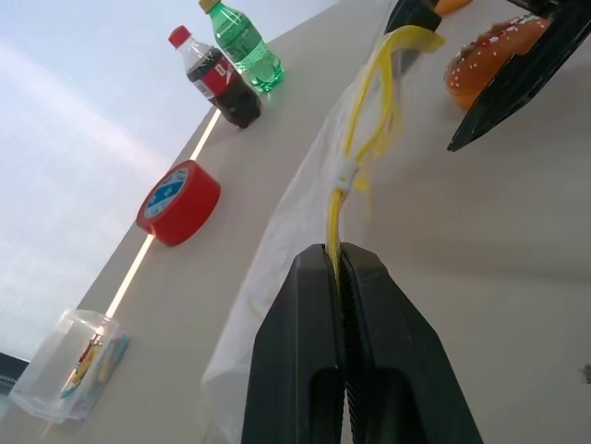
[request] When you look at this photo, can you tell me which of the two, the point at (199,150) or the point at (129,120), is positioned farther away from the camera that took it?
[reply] The point at (129,120)
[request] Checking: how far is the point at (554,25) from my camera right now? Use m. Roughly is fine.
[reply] About 0.15 m
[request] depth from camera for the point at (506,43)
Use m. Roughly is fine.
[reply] About 0.23 m
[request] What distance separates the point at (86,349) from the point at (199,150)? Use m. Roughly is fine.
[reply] About 0.37 m
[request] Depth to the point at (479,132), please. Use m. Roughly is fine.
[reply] About 0.18 m
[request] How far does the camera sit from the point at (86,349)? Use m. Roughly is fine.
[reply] About 0.41 m
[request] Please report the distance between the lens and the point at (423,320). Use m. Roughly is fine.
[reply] About 0.07 m
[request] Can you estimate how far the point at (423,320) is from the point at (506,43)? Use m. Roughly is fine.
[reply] About 0.24 m
